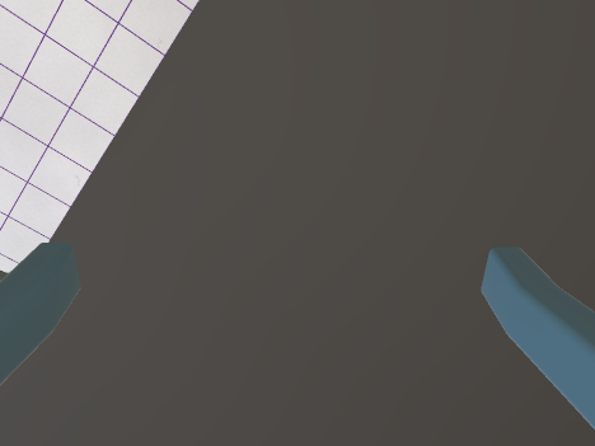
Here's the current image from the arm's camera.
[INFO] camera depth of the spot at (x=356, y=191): 8 inches
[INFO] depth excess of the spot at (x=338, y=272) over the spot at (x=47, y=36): 2 inches
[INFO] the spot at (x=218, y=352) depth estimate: 9 inches
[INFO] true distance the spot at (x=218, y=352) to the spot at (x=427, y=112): 6 inches
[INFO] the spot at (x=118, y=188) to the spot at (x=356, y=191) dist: 4 inches
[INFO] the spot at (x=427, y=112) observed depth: 7 inches
